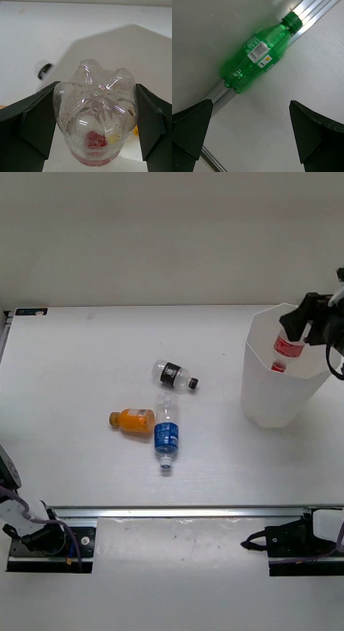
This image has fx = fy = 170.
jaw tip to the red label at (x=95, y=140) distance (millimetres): 47
